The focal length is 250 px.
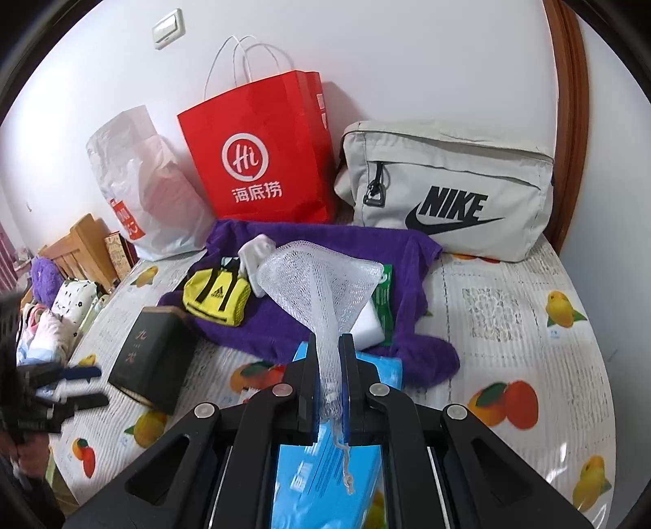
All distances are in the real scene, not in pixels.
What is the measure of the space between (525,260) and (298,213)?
38.6 centimetres

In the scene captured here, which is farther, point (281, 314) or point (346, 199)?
point (346, 199)

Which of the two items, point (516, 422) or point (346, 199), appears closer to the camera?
point (516, 422)

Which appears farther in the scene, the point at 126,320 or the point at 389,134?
the point at 126,320

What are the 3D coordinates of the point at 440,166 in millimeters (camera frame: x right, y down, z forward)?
(145, -147, 287)

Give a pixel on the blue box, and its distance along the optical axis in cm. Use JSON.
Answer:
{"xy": [326, 480], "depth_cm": 12.0}

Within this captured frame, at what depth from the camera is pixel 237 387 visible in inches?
9.54

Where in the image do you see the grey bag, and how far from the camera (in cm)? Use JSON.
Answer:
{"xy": [448, 179], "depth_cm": 28.7}

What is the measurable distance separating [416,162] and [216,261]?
1.112 feet

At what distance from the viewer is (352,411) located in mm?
72

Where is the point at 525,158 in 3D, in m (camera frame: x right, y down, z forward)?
(0.276, -0.168, 0.244)

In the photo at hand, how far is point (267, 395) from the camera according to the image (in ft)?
0.247

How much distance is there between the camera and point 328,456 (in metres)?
0.133

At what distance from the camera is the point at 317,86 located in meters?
0.326

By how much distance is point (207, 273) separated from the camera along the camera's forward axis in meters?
0.343

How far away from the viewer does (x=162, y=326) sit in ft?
0.785

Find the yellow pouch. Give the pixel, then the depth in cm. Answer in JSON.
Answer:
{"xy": [218, 299], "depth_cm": 31.8}

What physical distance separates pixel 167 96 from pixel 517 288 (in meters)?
0.768

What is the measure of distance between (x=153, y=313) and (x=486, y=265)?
0.459m

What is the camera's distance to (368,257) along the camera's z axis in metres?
0.354
